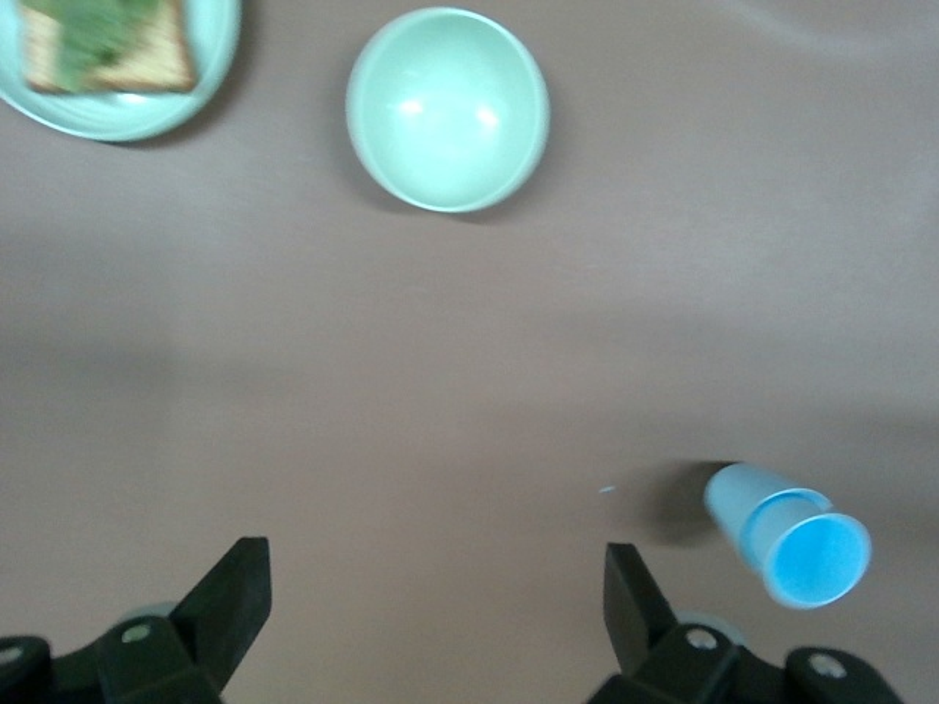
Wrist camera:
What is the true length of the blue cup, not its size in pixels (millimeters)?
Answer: Roughly 128 millimeters
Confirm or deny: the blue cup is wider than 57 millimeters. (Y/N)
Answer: Y
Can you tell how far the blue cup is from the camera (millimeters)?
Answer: Roughly 443 millimeters
